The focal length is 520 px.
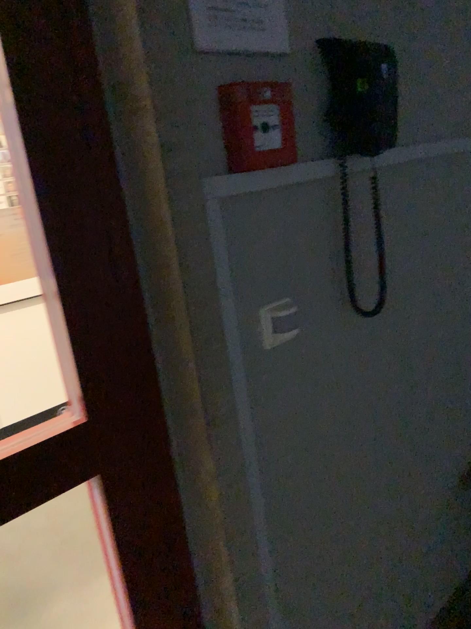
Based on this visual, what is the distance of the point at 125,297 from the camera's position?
2.65 feet

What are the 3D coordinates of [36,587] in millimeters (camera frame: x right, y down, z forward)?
(-761, 1075, 2006)

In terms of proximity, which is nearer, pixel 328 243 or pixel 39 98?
pixel 39 98

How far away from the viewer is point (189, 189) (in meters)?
0.78

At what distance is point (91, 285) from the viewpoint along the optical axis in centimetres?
76

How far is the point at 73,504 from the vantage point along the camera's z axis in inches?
97.4

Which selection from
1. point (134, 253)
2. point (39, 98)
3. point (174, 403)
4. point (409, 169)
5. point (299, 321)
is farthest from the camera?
point (409, 169)

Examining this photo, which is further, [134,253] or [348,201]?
[348,201]

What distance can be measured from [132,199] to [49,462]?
16.0 inches

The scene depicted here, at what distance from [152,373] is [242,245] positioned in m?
0.27

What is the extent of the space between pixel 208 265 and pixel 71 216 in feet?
0.71

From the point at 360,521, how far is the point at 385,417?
0.26 metres

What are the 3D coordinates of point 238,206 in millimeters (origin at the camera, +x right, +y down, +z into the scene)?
(6, -175, 902)

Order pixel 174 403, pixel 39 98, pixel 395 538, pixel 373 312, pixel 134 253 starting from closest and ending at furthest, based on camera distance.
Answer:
pixel 39 98 < pixel 134 253 < pixel 174 403 < pixel 373 312 < pixel 395 538

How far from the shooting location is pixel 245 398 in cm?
93

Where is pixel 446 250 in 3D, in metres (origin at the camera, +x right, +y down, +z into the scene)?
(0.57, -0.15, 1.40)

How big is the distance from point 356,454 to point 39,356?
2.86 metres

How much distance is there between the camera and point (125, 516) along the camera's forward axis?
2.76ft

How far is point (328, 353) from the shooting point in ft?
3.62

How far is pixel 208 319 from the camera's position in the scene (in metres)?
0.83

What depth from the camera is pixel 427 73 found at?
1.31 m

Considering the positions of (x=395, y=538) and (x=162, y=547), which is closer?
(x=162, y=547)

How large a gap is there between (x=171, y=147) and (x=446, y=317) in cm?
101
